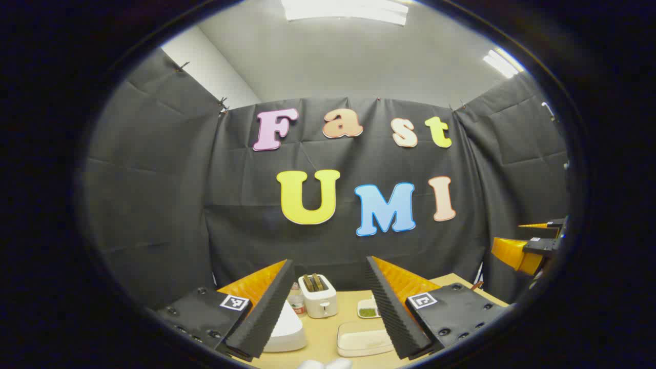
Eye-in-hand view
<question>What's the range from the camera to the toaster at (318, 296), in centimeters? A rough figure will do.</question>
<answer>54 cm.</answer>
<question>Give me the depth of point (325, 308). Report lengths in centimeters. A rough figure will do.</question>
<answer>51 cm.</answer>
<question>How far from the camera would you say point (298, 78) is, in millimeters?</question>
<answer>2034 mm.</answer>
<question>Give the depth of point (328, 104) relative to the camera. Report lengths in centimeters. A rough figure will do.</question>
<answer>108 cm.</answer>
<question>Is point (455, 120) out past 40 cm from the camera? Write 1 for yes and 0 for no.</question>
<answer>1</answer>
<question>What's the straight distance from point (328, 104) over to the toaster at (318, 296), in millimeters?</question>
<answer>1329 mm.</answer>
